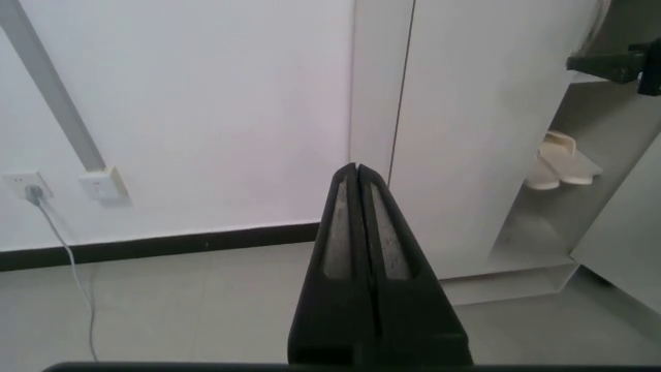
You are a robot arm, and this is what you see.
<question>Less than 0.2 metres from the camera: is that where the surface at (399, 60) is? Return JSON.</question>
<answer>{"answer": false}</answer>
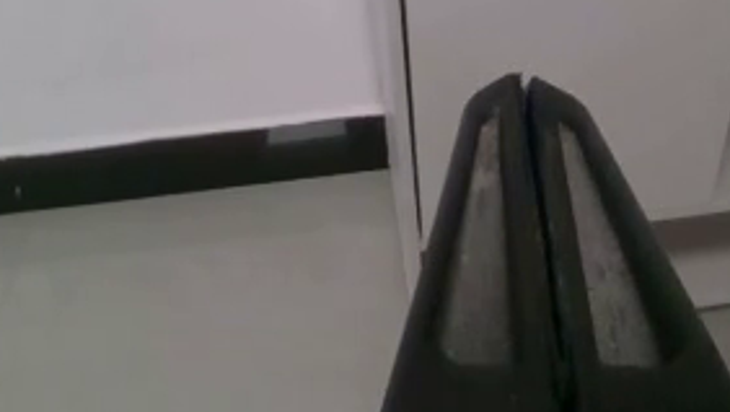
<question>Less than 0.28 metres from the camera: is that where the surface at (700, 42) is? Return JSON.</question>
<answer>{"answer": false}</answer>
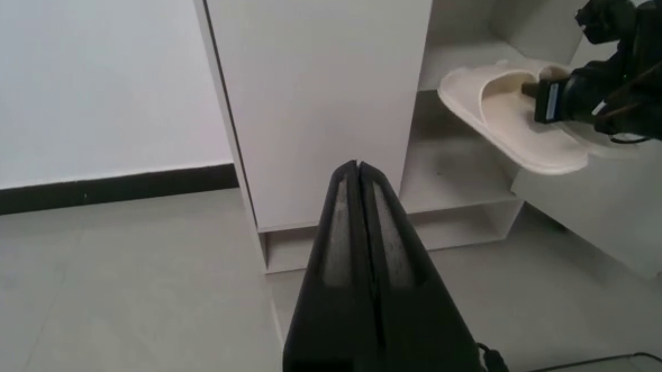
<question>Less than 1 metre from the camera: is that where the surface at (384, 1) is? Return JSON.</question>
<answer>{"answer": true}</answer>
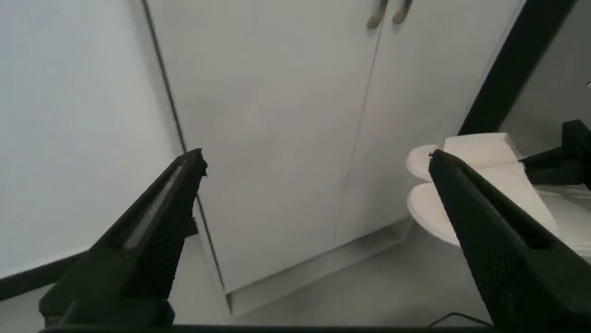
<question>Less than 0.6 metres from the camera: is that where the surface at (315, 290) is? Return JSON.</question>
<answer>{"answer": false}</answer>
